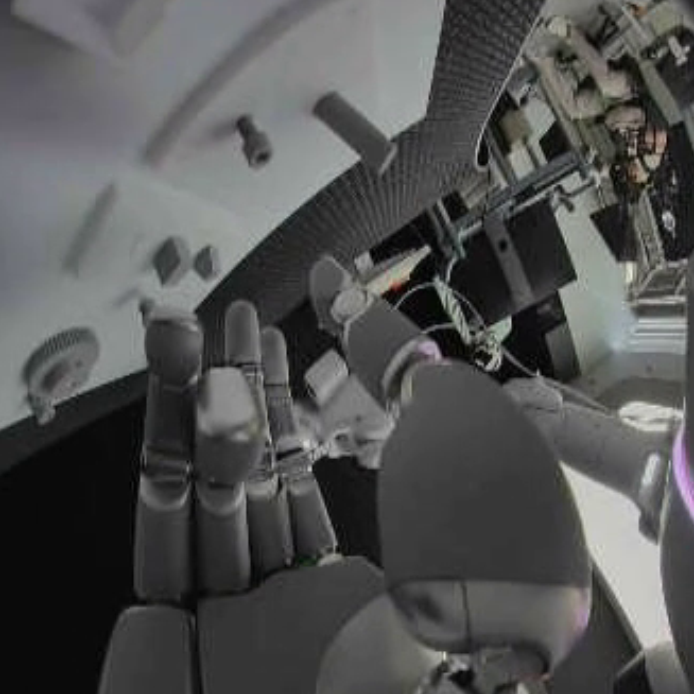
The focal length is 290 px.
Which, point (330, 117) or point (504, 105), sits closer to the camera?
point (330, 117)

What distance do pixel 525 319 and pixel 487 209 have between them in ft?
8.856

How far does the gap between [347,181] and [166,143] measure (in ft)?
0.647

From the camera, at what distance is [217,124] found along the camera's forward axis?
0.109 m

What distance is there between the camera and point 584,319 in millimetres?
2789

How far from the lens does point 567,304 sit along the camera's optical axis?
112.17 inches

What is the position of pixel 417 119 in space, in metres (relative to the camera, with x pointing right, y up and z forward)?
(0.062, 0.165, 0.227)

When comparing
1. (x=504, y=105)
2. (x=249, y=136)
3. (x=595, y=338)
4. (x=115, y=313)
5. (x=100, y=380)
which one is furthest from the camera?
(x=595, y=338)

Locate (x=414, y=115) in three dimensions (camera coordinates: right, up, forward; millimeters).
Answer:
(58, 162, 217)

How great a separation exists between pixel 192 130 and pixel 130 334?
7.02 inches

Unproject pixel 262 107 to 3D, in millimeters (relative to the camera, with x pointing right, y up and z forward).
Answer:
(-39, 93, 117)

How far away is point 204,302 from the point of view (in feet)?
0.971

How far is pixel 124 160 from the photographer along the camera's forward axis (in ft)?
0.301

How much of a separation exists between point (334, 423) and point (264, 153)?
25.1cm

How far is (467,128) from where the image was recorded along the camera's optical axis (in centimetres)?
30.3

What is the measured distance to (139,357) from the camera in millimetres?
263

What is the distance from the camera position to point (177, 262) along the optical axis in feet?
0.493

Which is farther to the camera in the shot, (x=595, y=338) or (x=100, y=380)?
(x=595, y=338)

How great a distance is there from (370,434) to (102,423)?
0.373 metres

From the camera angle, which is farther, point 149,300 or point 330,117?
point 149,300

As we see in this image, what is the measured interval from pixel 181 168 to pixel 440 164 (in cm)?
36.1

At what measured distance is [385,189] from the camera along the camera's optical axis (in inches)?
14.01

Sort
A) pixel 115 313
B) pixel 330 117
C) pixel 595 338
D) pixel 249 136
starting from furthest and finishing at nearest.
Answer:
pixel 595 338, pixel 115 313, pixel 330 117, pixel 249 136
